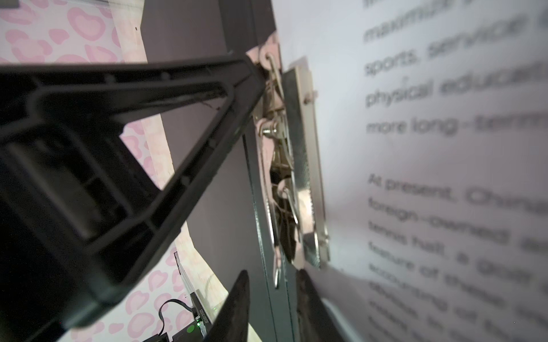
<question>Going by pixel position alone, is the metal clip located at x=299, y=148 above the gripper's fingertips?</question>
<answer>yep</answer>
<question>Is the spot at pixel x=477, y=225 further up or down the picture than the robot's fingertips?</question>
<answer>up</answer>
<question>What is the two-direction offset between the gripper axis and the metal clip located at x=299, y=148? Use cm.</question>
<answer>right 1.1cm, then up 6.3cm</answer>
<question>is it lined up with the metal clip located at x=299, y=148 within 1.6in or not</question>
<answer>nope</answer>
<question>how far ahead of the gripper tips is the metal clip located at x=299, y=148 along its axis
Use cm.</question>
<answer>0.5cm</answer>
